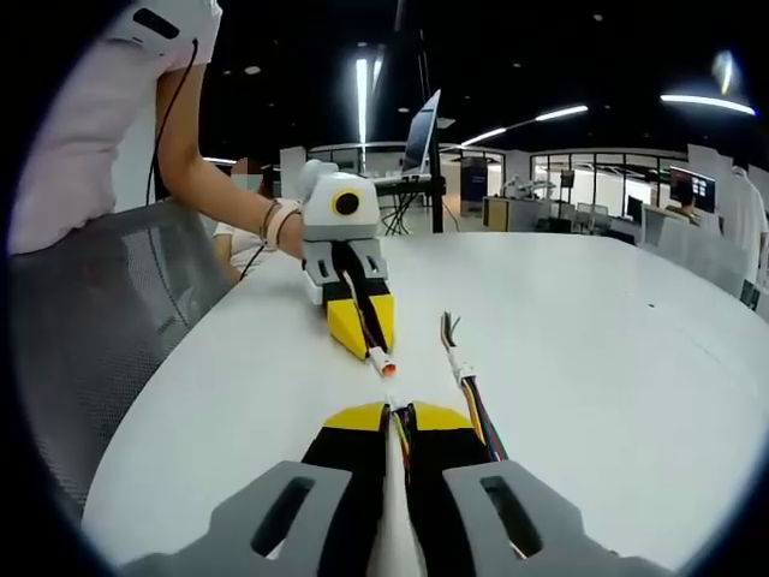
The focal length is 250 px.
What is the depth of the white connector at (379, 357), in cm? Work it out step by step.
Real size ≈ 2.3 cm
Edge pixels: (373, 347), (390, 375)
Size in the image = √((390 - 373)² + (375 - 347)²) = 33 px
Depth = focal length · real size / size in the image = 250 · 2.3 / 33 = 17.4 cm
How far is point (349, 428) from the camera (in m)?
0.082
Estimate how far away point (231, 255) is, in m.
0.849
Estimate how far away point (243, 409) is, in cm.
13.4
